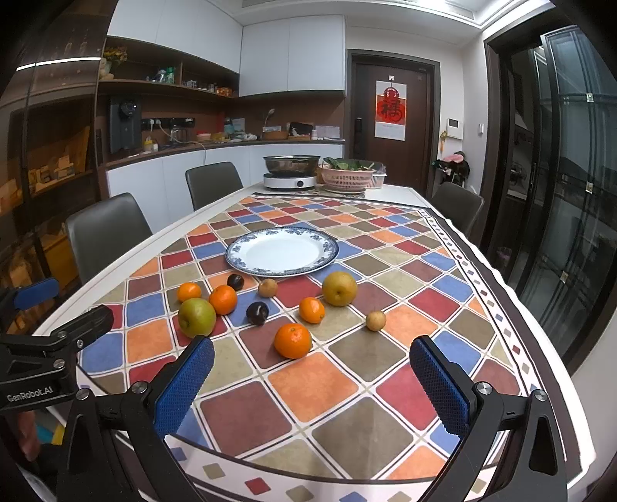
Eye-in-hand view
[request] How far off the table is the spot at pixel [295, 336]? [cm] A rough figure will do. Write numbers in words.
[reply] Three centimetres.
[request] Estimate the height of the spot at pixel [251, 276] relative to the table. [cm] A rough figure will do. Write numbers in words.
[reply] Zero centimetres.
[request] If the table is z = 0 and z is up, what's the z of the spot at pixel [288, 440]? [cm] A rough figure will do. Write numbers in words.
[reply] Zero centimetres.
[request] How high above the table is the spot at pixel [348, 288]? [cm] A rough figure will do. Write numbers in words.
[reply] Three centimetres.
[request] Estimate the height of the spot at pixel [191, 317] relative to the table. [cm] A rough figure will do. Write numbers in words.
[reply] Four centimetres.
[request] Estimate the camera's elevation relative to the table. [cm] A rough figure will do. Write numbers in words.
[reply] Twenty-one centimetres.
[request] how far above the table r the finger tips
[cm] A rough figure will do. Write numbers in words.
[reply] Eleven centimetres.
